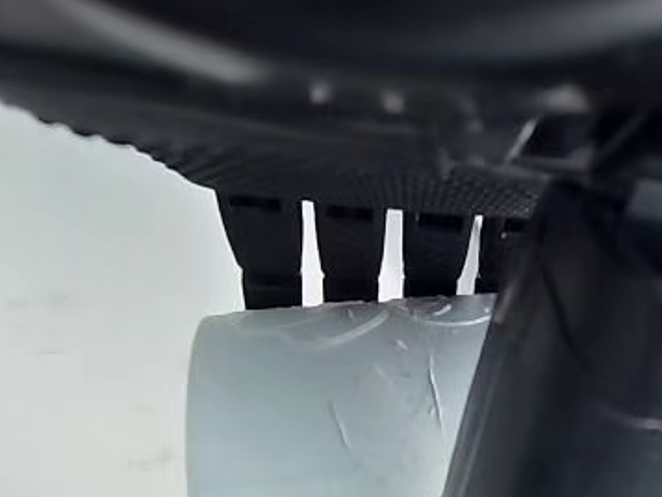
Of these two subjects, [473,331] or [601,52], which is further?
[473,331]

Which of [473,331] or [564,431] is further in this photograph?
[473,331]

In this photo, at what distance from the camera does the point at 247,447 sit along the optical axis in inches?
4.29

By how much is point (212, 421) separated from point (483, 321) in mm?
57

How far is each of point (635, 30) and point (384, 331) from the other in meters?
0.078

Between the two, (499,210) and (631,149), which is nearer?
(631,149)

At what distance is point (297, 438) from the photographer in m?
0.108

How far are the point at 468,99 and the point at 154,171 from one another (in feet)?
1.243

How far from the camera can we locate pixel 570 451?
1.85 inches

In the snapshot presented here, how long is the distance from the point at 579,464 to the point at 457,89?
0.116ft

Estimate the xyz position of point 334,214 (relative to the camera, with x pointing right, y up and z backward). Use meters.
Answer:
(0.001, 0.007, -0.131)

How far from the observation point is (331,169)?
0.248 feet

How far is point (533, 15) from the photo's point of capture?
45 mm

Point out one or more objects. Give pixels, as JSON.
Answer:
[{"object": "cup", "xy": [323, 466]}]

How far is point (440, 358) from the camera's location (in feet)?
0.357

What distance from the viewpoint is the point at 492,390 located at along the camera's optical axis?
2.37 inches

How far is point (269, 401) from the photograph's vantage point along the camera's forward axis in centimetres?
11.1

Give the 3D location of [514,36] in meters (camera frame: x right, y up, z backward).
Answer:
(0.015, 0.017, -0.046)
